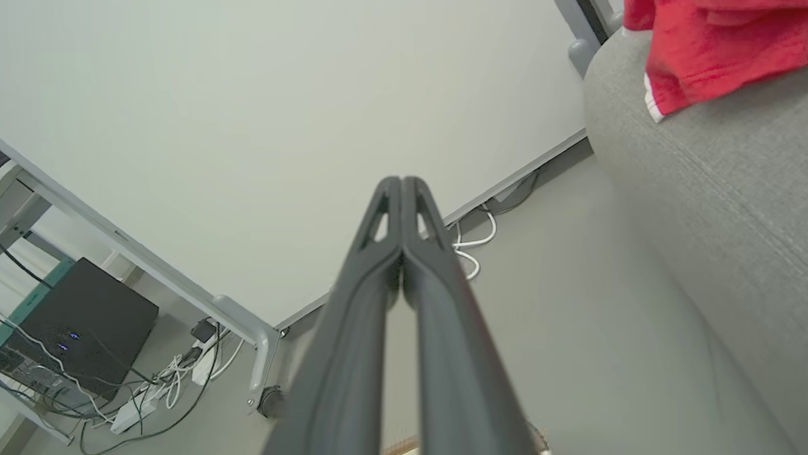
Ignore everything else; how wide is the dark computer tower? approximately 46 centimetres
